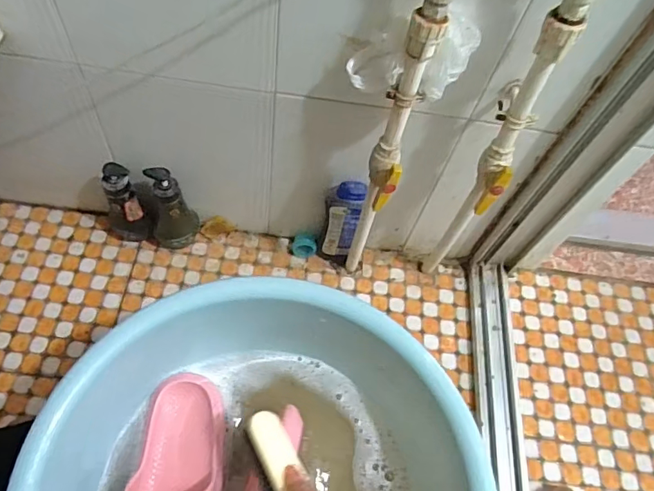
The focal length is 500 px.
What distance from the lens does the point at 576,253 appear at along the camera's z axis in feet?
3.146

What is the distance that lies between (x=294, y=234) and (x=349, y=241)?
0.128 m

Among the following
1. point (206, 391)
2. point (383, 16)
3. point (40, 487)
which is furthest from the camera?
point (206, 391)

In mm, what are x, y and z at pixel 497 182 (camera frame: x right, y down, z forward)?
(201, -74, 601)

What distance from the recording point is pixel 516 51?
54.4cm

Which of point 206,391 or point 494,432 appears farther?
point 494,432

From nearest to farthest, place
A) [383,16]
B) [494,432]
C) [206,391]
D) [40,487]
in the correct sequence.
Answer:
[40,487] < [383,16] < [206,391] < [494,432]

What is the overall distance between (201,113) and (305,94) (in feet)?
0.523

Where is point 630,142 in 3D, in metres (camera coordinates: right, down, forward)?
(0.360, -0.123, 0.613)

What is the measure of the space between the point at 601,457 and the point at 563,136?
50.3 centimetres

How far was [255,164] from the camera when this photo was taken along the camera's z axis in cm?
75.9

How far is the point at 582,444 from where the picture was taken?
2.625 feet

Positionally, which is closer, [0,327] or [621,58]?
[621,58]

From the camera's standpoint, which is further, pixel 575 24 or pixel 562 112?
pixel 562 112

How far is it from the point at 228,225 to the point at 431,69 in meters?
0.514

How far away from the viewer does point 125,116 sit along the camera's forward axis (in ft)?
2.268

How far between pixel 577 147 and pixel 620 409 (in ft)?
1.521

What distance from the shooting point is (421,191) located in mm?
775

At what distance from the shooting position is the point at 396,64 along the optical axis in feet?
1.695

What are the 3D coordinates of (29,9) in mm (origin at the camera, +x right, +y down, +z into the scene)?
(-334, -264, 545)

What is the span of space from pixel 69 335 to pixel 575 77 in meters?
0.806

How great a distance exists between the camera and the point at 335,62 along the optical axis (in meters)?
0.570

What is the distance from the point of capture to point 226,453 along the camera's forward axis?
1.894ft
